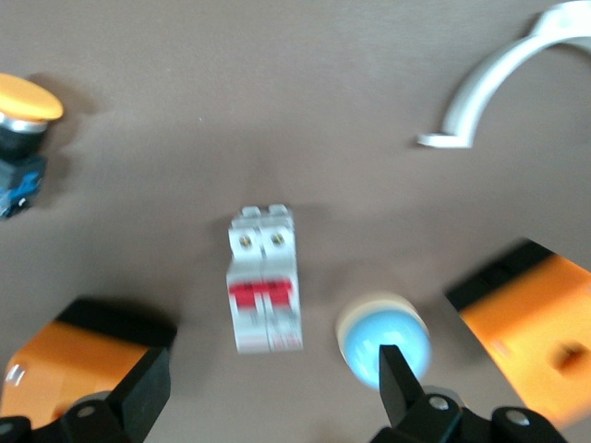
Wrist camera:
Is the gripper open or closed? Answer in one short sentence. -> The gripper is open.
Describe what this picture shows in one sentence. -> Seen from above, a plain grey-brown surface holds a white two-pole circuit breaker, a round light blue item with a pale rim, a yellow-topped push button and a curved white handle, with orange and black gripper parts at the lower edges.
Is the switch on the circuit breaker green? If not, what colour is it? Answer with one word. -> Red
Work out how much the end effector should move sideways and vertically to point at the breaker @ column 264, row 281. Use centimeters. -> left by 0.6 cm, up by 2.8 cm
